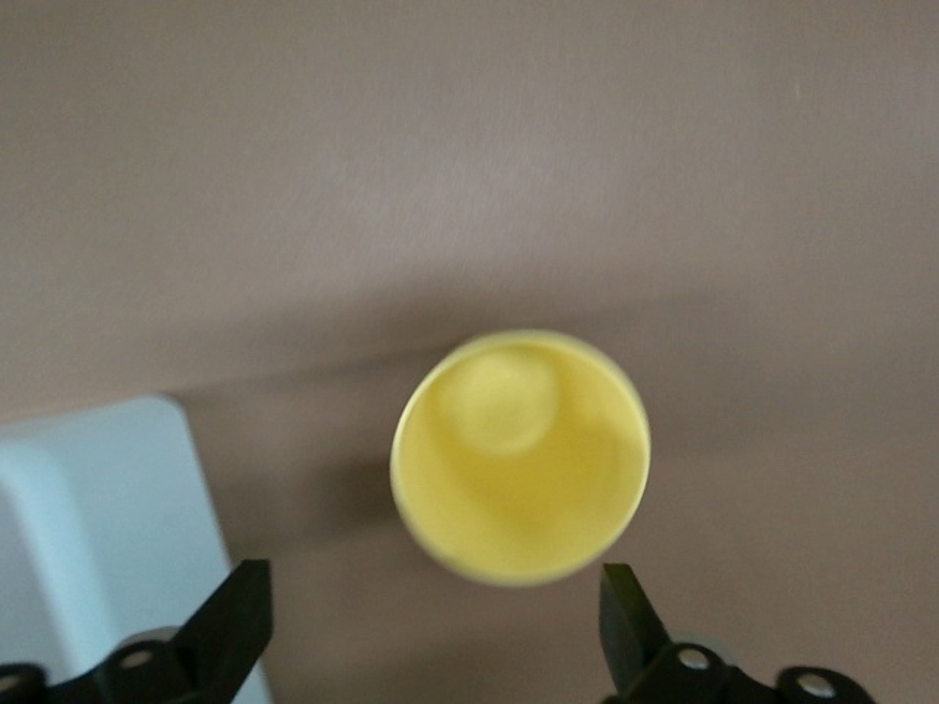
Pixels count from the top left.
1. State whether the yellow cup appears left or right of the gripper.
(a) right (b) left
(a) right
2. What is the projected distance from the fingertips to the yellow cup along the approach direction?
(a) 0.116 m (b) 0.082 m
(b) 0.082 m
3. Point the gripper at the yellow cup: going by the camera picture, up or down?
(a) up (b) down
(a) up
